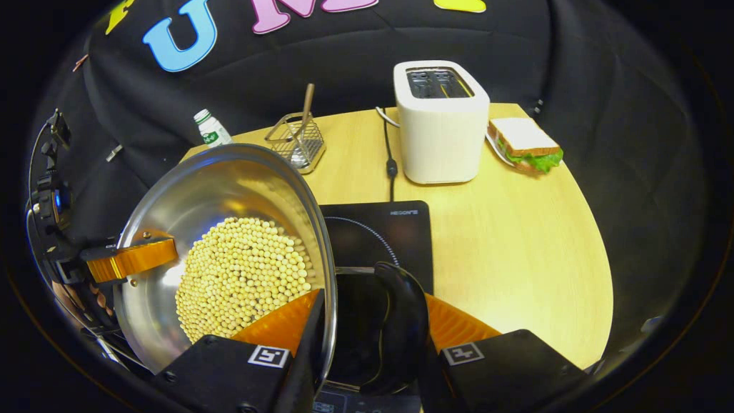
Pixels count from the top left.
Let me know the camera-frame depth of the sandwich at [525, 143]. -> 31.8 centimetres.
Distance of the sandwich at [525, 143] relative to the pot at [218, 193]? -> 46.8 centimetres.
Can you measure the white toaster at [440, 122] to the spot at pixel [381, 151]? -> 19.8 centimetres.
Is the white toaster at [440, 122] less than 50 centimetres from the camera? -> Yes.
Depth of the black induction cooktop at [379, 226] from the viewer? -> 29.8 centimetres.
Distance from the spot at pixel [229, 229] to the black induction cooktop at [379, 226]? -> 18.5 centimetres.
